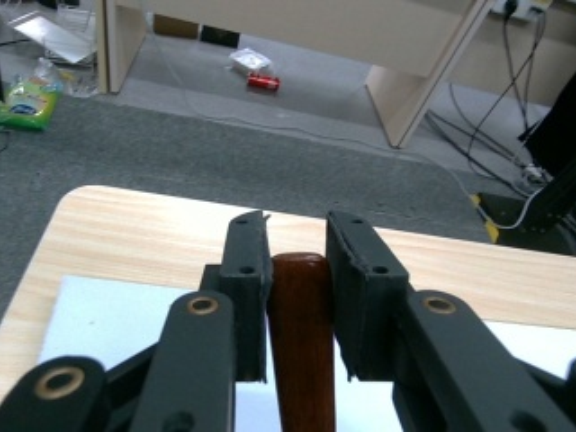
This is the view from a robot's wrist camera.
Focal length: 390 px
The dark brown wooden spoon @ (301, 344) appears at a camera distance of 0.10 m.
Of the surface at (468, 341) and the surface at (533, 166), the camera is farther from the surface at (533, 166).
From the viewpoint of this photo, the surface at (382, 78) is 1.96 m away.
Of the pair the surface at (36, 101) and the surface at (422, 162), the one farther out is the surface at (422, 162).
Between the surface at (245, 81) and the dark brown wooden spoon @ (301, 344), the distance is 1.85 m.
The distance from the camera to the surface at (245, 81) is 1.82 m.
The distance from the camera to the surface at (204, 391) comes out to 0.05 m.
